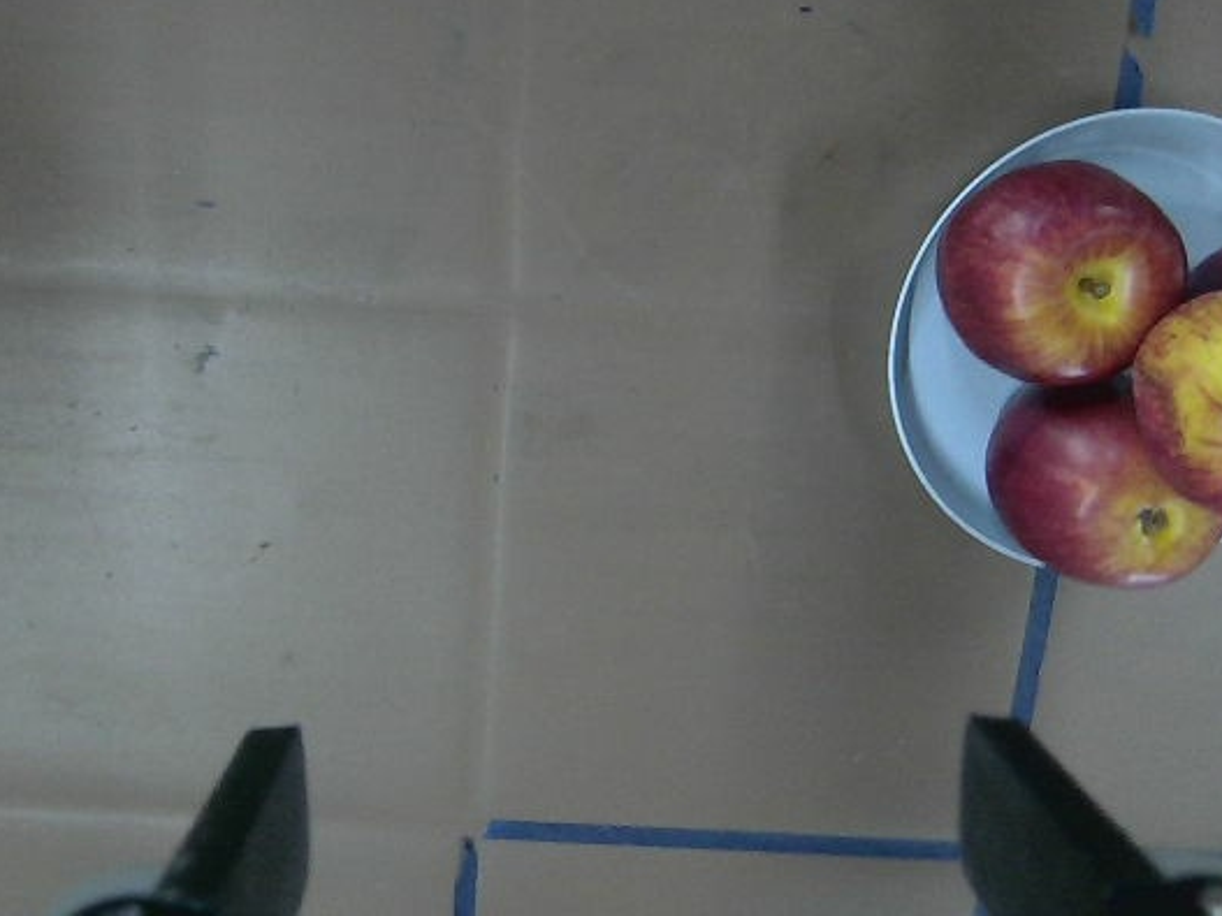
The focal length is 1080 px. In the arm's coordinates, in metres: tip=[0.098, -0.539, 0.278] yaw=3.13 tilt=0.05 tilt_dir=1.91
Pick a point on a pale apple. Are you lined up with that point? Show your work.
Pale apple: at (1209, 365)
Spot straight below the gripper: (570, 402)
Gap right in the picture ≈ 0.195 m
Gap up in the picture ≈ 0.025 m
Picture right, in the arm's axes = (cos(yaw), sin(yaw)) = (cos(3.13), sin(3.13)) = (-1.000, 0.012)
Picture up, in the arm's axes = (-sin(yaw), cos(yaw)) = (-0.012, -1.000)
Move = gap right × picture right + gap up × picture up = 0.195 × (-1.000, 0.012) + 0.025 × (-0.012, -1.000) = (-0.195, -0.023) m
Goal = tip + move = (0.098, -0.539) + (-0.195, -0.023) = (-0.097, -0.562) m
Distance to move = √((-0.195)² + (-0.023)²) = 0.196 m
Lined up (within 0.02 m)? 0.196 ≥ 0.02, so no
